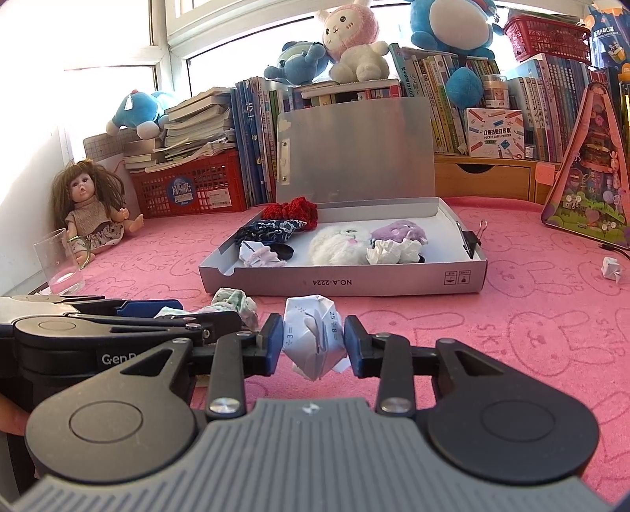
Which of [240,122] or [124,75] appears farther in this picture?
[124,75]

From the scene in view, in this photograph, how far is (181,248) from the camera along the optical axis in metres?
0.48

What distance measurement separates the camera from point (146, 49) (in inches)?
27.37

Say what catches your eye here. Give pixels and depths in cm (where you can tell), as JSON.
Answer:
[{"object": "glass cup", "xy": [59, 262]}, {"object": "doll", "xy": [93, 209], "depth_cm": 53.7}, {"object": "crumpled white paper ball", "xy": [315, 335], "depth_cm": 12.3}]

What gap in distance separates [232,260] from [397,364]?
328 mm

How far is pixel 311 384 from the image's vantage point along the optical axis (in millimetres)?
191

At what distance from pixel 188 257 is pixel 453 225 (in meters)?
0.39

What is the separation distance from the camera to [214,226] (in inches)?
22.55

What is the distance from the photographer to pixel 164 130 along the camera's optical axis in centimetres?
64.6

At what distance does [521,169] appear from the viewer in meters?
0.44

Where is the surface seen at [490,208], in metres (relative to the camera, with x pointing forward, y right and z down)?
(0.471, 0.334, -0.079)

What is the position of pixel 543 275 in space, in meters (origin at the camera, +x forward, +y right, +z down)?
(0.255, 0.262, 0.029)

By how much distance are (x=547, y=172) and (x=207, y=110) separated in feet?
2.28

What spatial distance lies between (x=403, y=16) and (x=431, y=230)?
0.59 metres

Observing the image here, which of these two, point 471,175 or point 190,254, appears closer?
point 190,254

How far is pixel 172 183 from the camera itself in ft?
2.29

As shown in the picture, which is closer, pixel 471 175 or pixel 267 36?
pixel 471 175

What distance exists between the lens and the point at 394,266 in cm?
25.9
